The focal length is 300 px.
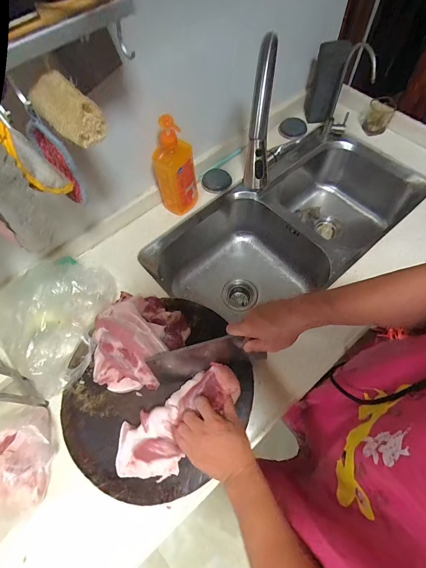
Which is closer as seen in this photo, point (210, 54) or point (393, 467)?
point (393, 467)

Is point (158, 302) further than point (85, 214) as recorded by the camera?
No

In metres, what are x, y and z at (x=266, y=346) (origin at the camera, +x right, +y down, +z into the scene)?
(0.086, 0.101, 0.474)

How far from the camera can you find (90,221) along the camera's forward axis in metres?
0.70

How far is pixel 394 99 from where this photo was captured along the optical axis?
101.8 centimetres

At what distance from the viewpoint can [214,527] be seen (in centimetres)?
107.9

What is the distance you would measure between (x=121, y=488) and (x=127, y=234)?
0.54 meters

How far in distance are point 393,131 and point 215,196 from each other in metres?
0.55

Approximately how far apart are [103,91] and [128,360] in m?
0.52

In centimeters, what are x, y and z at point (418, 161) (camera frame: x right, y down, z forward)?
(55.6, -33.2, 79.9)

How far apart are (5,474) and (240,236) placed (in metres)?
0.81

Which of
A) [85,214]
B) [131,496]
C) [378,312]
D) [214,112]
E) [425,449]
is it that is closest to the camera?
[425,449]

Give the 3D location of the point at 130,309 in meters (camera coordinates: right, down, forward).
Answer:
(-0.155, 0.049, 0.557)

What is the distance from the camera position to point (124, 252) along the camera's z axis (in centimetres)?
72.6

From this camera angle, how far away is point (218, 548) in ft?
3.47

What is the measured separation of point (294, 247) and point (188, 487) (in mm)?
646

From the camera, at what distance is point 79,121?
36.3 cm

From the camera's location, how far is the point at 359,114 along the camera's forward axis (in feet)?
2.98

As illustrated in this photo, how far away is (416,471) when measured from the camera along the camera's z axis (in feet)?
0.68

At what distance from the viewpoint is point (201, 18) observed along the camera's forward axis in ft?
2.03

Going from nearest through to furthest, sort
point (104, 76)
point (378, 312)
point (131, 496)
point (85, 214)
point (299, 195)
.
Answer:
1. point (378, 312)
2. point (131, 496)
3. point (104, 76)
4. point (85, 214)
5. point (299, 195)

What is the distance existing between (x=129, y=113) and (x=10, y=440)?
678 mm

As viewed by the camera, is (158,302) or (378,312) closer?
(378,312)
